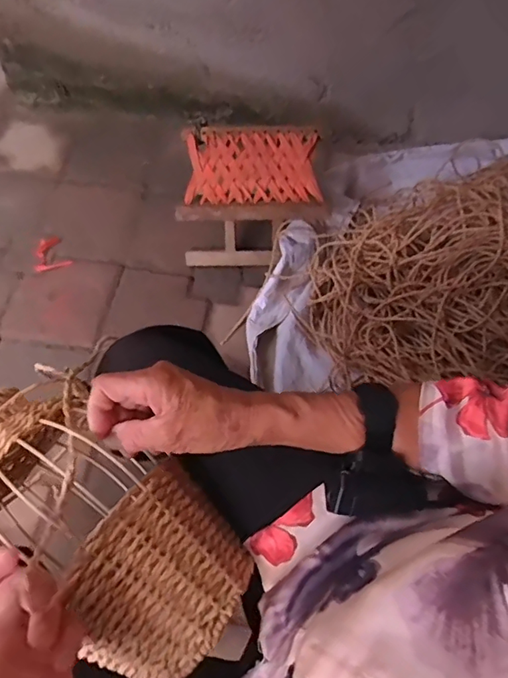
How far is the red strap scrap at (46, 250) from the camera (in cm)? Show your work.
Opposite edges: (35, 264), (72, 263)
True size ~ 8.0 cm
Apparent size = sqrt((72 - 35)**2 + (264 - 263)**2) = 37 px
Focal length ~ 510 px
Depth = focal length * true size / apparent size = 510 * 8.0 / 37 = 110.3 cm
